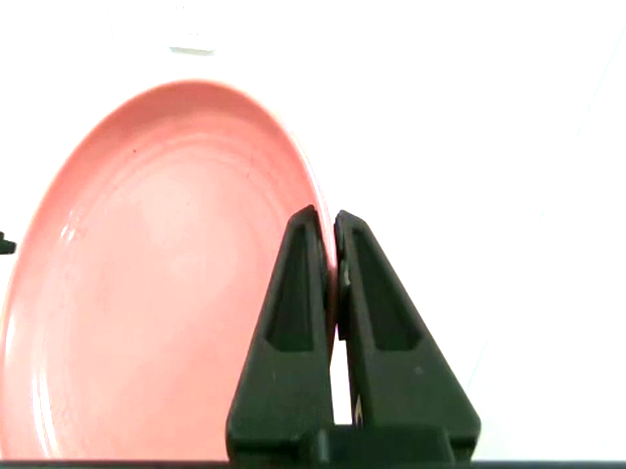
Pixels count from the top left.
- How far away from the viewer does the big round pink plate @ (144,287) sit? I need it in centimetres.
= 17
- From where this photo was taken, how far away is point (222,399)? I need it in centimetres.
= 14
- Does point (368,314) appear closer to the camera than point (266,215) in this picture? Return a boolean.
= true
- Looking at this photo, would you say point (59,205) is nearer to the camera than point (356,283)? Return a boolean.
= false
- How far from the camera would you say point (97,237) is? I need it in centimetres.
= 18
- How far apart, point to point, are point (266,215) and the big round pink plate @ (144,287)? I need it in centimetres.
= 7
